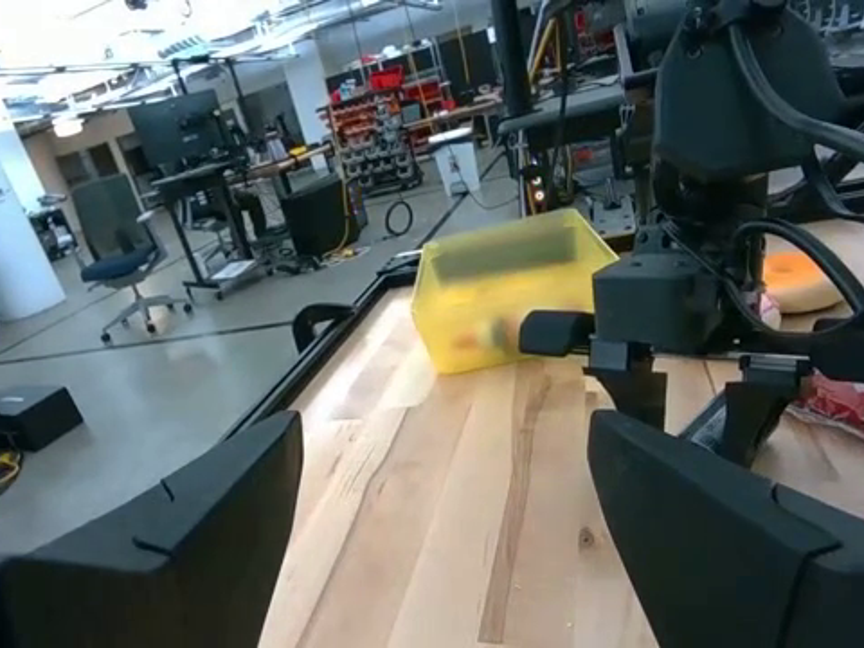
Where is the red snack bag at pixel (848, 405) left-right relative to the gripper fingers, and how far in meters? right: 0.248
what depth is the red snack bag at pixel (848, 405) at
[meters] 0.329
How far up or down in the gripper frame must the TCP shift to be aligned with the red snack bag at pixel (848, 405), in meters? down: 0.098
